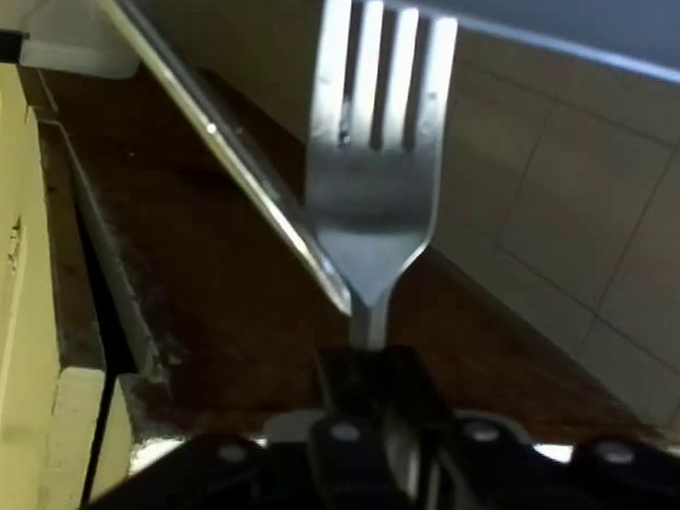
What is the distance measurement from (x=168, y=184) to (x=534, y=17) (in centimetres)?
49.1

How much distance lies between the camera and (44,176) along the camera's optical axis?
542 mm

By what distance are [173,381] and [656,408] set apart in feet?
0.916

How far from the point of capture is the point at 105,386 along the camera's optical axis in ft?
1.152

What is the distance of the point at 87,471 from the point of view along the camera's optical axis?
356 mm

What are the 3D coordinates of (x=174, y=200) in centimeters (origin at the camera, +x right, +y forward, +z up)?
(-12.0, 57.6, 4.0)

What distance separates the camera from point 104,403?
345 millimetres

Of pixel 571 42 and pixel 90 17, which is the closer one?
pixel 571 42

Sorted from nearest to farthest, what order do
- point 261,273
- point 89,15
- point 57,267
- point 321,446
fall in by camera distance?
point 321,446 → point 57,267 → point 261,273 → point 89,15

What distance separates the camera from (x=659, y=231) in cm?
48.8

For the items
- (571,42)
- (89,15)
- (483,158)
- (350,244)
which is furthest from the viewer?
(483,158)

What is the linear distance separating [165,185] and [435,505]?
0.504 metres

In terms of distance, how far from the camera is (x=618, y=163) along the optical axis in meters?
0.517

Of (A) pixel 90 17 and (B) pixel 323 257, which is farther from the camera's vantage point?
(A) pixel 90 17

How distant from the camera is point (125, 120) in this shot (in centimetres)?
74.9

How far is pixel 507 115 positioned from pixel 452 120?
0.064 m

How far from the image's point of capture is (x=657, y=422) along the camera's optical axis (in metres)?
0.474

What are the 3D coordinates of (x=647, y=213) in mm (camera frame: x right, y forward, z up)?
(173, 497, 23)

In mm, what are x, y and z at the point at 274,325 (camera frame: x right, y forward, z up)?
(-36, 434, -38)

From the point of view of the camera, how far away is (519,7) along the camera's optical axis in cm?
13.8

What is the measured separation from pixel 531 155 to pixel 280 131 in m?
0.370

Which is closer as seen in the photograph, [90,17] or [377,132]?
[377,132]

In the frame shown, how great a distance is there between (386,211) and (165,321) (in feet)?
0.833
